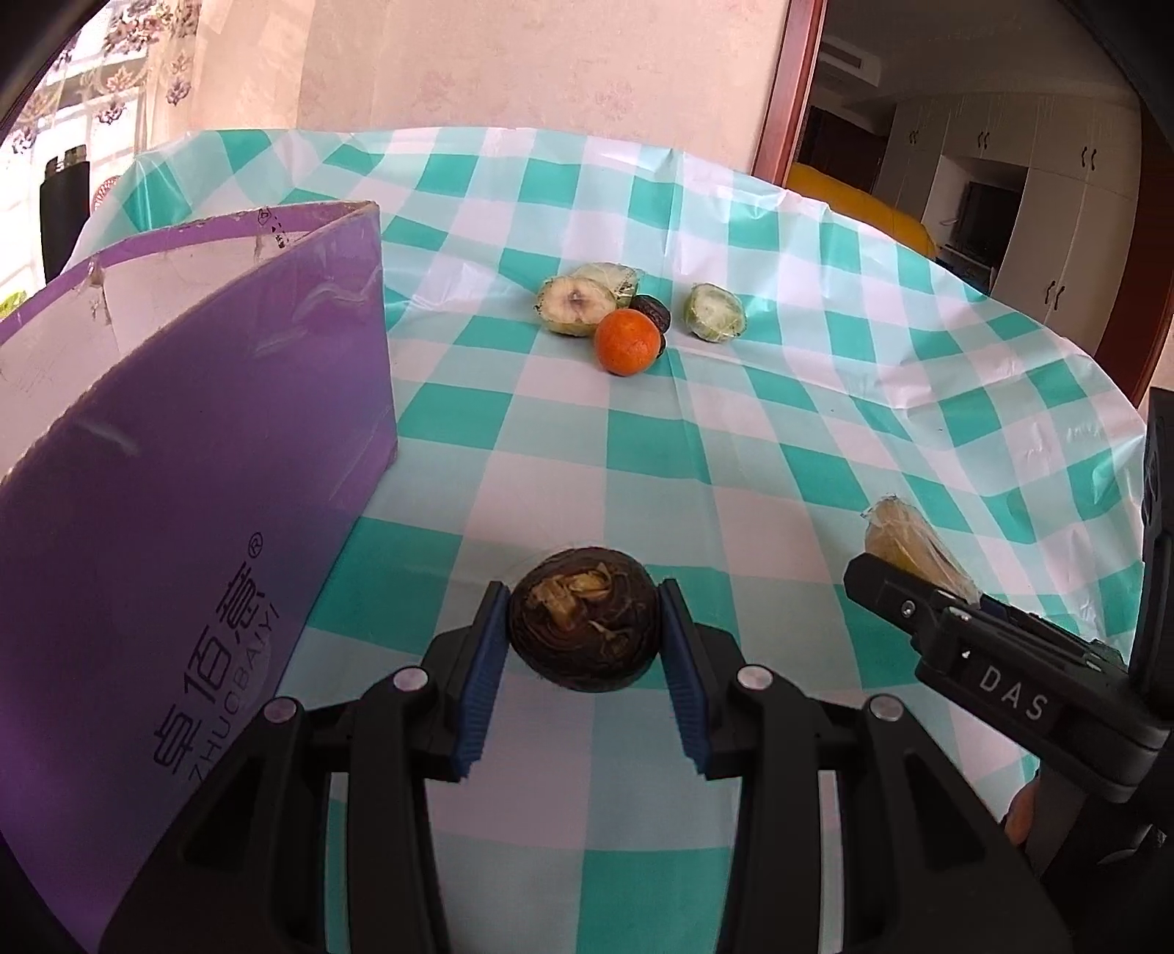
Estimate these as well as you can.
(1) If the purple box @ 197,428 were pushed directly toward the centre of the photo, which way would it move in the image, left or right? Return JSON.
Solution: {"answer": "right"}
(2) With only the camera's flash lighting them and equally reflective surfaces, which should I tell someone will look brighter, the dark fruit @ 585,614 or the orange @ 625,336? Return JSON.
Solution: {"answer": "the dark fruit"}
(3) Is the claim 'the purple box @ 197,428 is not on the right side of the photo' correct? Return JSON.
Solution: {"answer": "yes"}
(4) If the arm drove the camera straight at either of the dark fruit @ 585,614 or the orange @ 625,336 at the same speed, which would leave more time to stop before impact? Return JSON.
Solution: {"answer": "the orange"}
